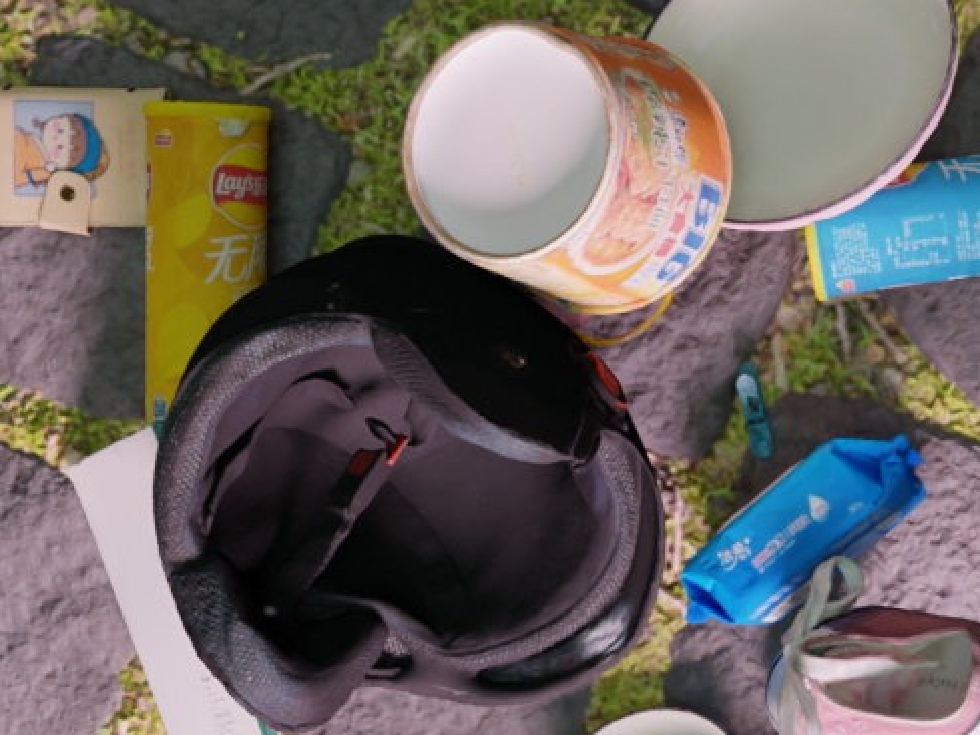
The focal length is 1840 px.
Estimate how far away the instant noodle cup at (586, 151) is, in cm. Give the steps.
Edges: (403, 167), (732, 167)
Physical span across the line of sight ≈ 16.8 cm
Span in pixels = 732 - 403 = 329 px
Depth = focal length * physical span / span in pixels = 1840 * 16.8 / 329 = 94.0 cm
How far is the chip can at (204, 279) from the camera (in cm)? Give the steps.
Edges: (157, 102), (157, 419)
Physical span across the line of sight ≈ 18.3 cm
Span in pixels = 419 - 102 = 317 px
Depth = focal length * physical span / span in pixels = 1840 * 18.3 / 317 = 106.2 cm
